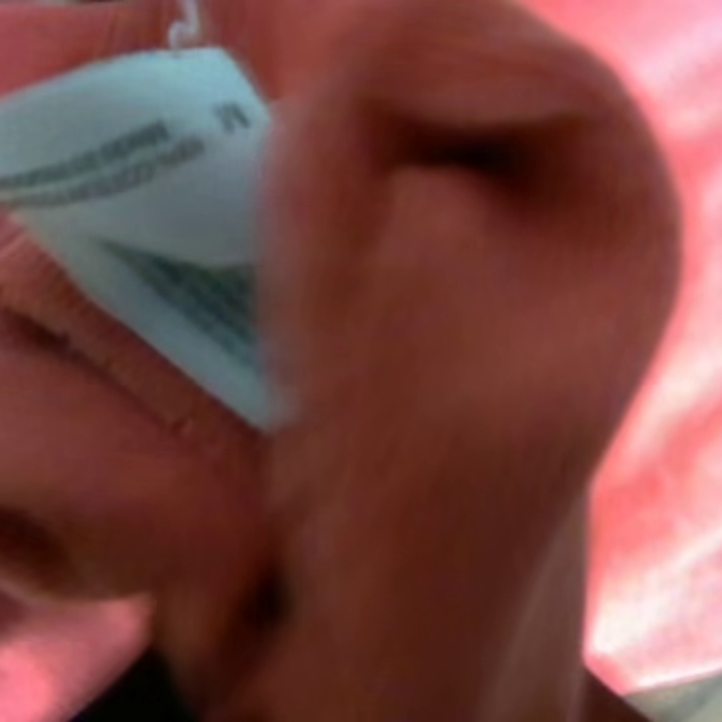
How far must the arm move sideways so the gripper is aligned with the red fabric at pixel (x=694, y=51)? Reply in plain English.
The left/right gap between the gripper fingers and the red fabric at pixel (x=694, y=51) measures 9.2 centimetres to the right.

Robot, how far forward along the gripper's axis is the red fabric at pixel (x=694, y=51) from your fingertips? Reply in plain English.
Measured along the approach axis, the fingertips are short of the red fabric at pixel (x=694, y=51) by 12.3 centimetres.

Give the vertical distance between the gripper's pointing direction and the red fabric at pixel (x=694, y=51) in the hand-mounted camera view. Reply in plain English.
In the eye-in-hand camera, the up/down gap between the gripper's aim and the red fabric at pixel (x=694, y=51) is 7.1 centimetres up.

